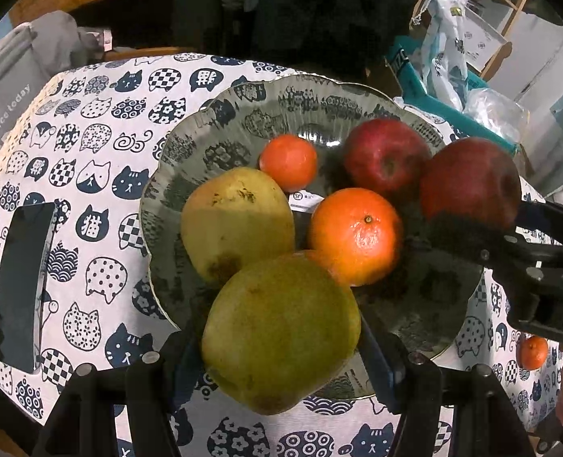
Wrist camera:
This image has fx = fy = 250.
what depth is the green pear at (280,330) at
The camera is separated from the green pear at (280,330) by 7.4 centimeters.
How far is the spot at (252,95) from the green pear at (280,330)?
A string stretched from the spot at (252,95) to the green pear at (280,330) would measure 22.5 centimeters.
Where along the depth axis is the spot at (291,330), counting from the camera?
The camera sees the spot at (291,330) at a depth of 7.5 centimeters.
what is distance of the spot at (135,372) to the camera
The spot at (135,372) appears at a camera distance of 6.0 centimeters.
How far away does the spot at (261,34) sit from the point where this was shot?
The z-distance from the camera to the spot at (261,34) is 33.9 centimeters.
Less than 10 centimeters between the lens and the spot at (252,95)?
No.
